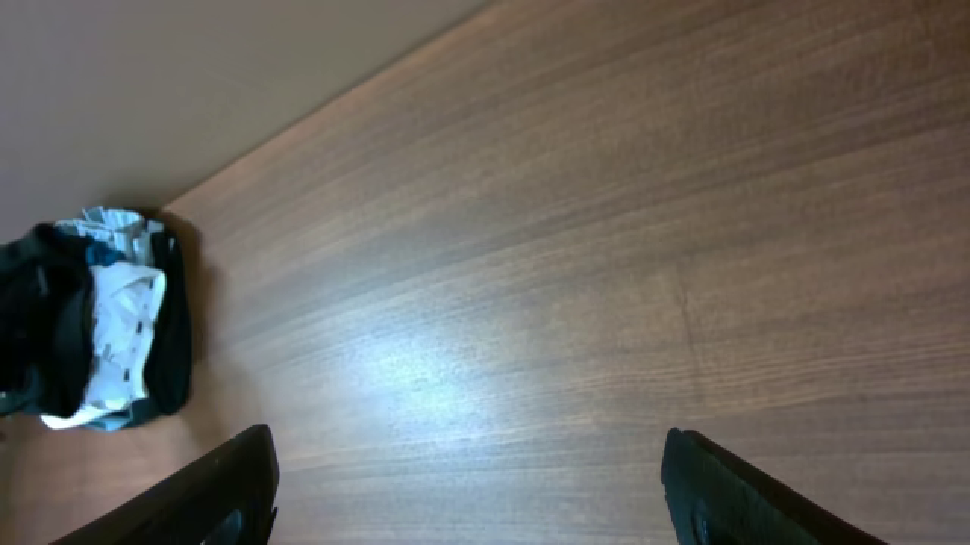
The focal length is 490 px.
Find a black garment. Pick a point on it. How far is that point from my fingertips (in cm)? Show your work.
Where the fingertips would meet: at (479, 451), depth ≈ 9.5 cm
Black garment: at (46, 277), depth ≈ 54.3 cm
Forward = object depth − fingertip depth = 54.3 − 9.5 = 44.8 cm
Right of the fingertips ≈ -48.4 cm
Down from the fingertips ≈ -2.7 cm
Total distance = √(forward² + right² + down²) = √(44.8² + (-48.4)² + (-2.7)²) = 66.0 cm
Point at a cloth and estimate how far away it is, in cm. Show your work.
Location: (129, 285)
Edge pixels: (89, 421), (141, 267)
Size in pixels = √((141 − 89)² + (421 − 267)²) = 163 px
True size ≈ 18.6 cm
Depth = focal length × true size ÷ size in pixels = 490 × 18.6 ÷ 163 = 55.9 cm
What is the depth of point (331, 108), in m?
0.548
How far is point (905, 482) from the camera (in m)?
0.260
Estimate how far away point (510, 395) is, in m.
0.383
